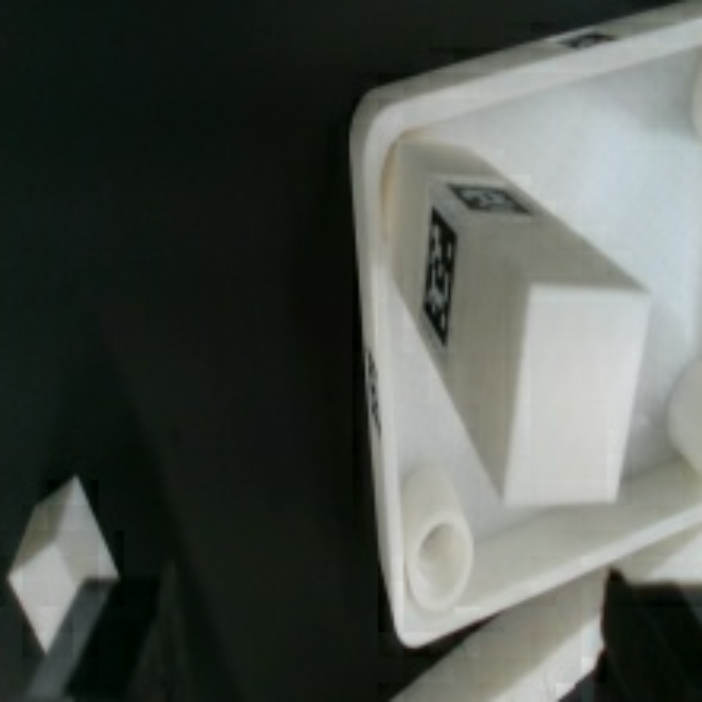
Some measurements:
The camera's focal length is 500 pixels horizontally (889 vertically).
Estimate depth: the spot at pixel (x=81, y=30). 0.20 meters.
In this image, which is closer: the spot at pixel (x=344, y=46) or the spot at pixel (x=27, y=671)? The spot at pixel (x=344, y=46).
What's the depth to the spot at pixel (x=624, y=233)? 0.26 meters.
